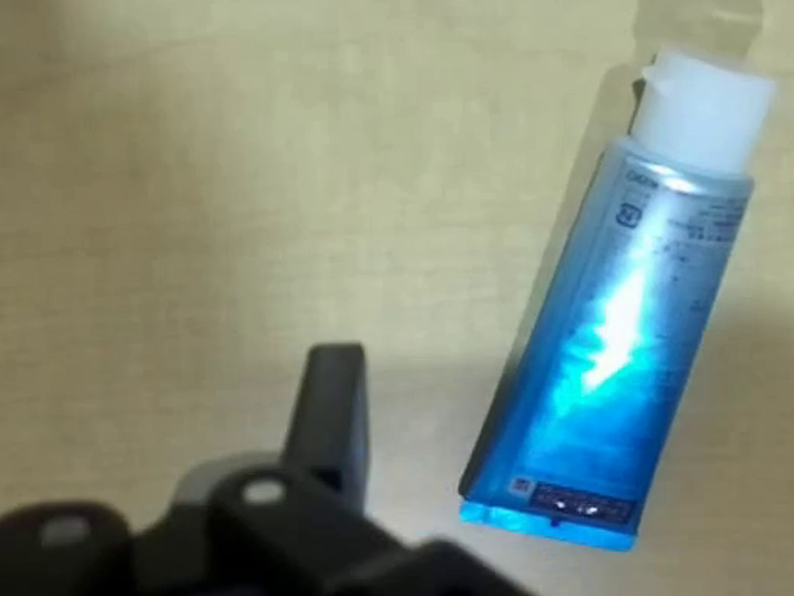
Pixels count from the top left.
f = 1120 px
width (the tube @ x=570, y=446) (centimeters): 4.3
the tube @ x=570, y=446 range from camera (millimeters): 316
